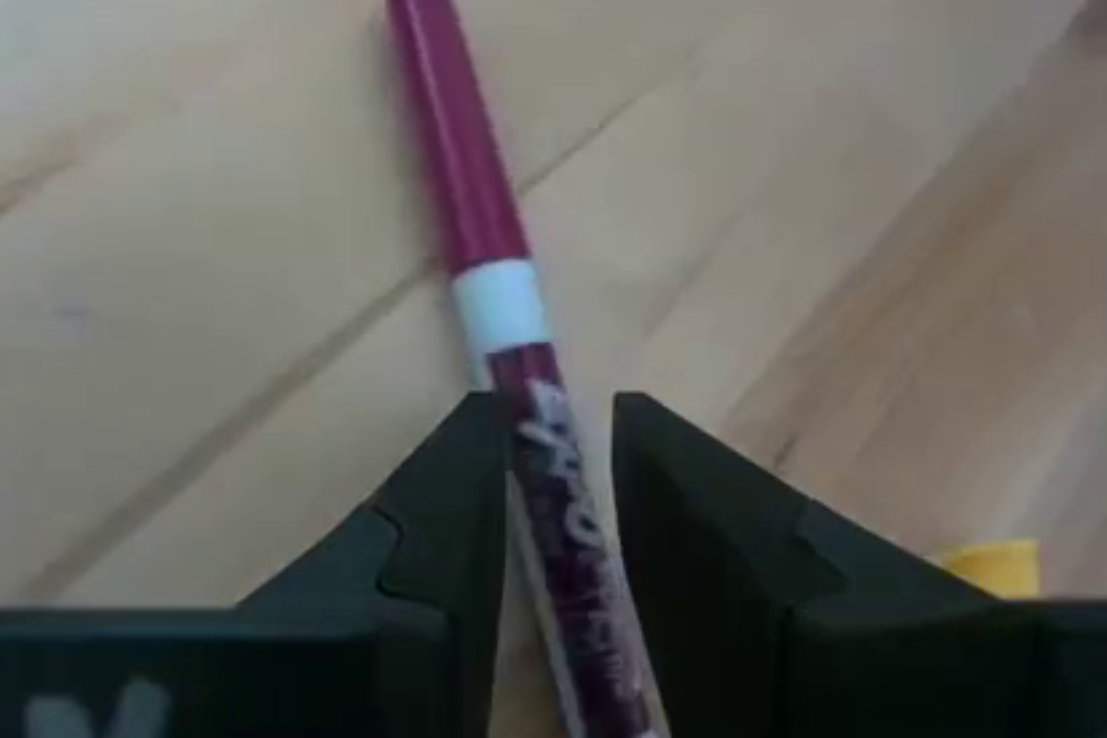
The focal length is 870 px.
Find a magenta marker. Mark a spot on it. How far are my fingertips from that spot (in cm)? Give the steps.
Where the fingertips would meet: at (557, 420), depth ≈ 10.9 cm
Magenta marker: at (573, 584), depth ≈ 10.6 cm
Forward = object depth - fingertip depth = 10.6 - 10.9 = -0.3 cm
Right of the fingertips ≈ 0.2 cm
Down from the fingertips ≈ 2.0 cm
Total distance = √(forward² + right² + down²) = √((-0.3)² + 0.2² + 2.0²) = 2.0 cm
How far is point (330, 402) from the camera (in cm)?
11.5
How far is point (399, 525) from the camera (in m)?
0.071
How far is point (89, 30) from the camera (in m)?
0.125
